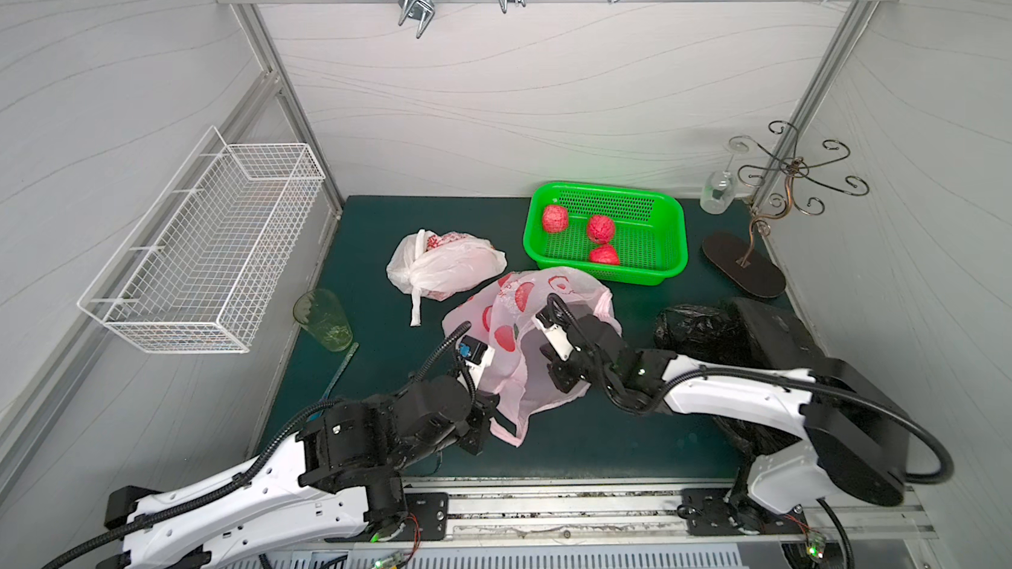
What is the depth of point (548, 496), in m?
0.781
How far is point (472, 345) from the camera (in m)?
0.603
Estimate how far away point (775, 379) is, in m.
0.502
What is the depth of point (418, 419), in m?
0.471
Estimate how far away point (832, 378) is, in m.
0.464
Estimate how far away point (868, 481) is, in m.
0.434
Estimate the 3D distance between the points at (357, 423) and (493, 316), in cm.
37.4
